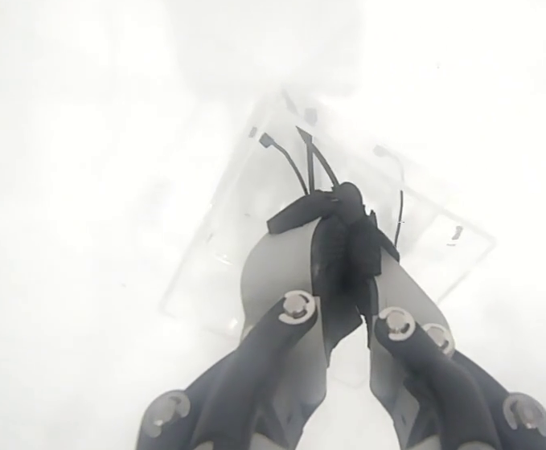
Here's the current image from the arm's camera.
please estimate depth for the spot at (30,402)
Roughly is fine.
I'd say 10 in.
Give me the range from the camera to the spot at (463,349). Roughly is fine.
Roughly 7 in.
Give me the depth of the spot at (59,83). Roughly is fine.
Approximately 6 in.
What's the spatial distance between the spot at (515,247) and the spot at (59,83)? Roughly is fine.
That's roughly 8 in.
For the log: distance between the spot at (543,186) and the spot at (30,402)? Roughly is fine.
Roughly 13 in.
